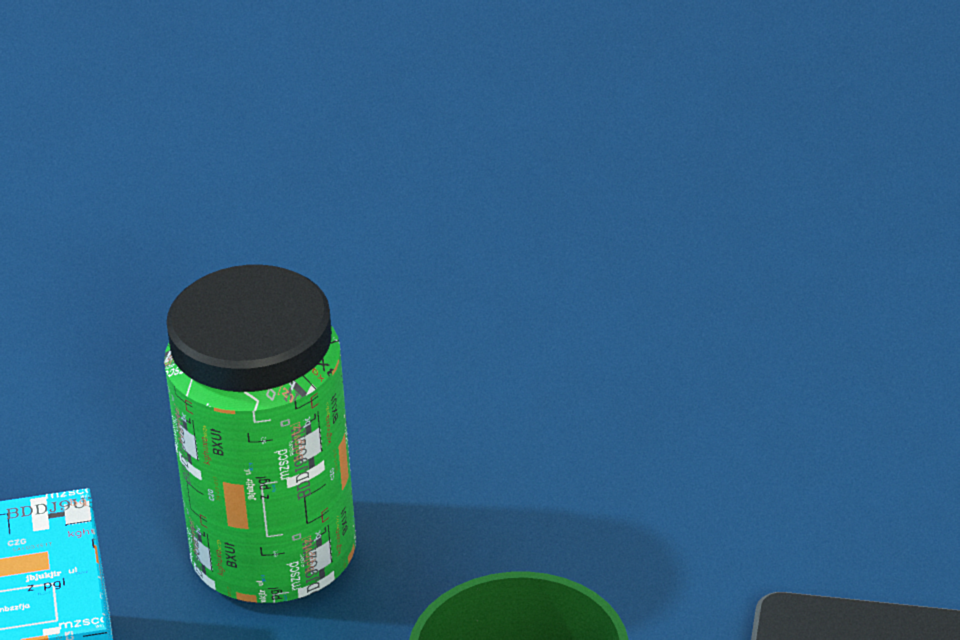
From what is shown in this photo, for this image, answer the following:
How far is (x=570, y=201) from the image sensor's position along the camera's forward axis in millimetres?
1317

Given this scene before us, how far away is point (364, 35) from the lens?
4.685ft

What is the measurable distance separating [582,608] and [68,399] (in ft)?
1.044

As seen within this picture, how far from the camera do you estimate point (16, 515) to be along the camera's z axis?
1067mm

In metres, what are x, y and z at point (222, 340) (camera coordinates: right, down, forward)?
(-0.094, 0.007, 1.053)

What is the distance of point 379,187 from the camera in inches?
52.37

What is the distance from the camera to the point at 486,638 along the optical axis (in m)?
1.008

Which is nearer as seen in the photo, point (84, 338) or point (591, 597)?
point (591, 597)

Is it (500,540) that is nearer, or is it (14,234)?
(500,540)

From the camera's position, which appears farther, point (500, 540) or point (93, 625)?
point (500, 540)

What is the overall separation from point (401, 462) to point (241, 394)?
145 mm

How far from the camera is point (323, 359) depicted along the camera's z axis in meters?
1.068

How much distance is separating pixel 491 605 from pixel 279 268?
0.166m

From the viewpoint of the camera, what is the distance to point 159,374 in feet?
4.042

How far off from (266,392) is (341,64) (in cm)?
38.6

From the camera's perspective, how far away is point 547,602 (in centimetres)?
99.7

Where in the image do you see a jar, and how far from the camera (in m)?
(260, 433), 1.060 m

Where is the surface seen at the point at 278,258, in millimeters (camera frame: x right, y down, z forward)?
(-90, -27, 1291)
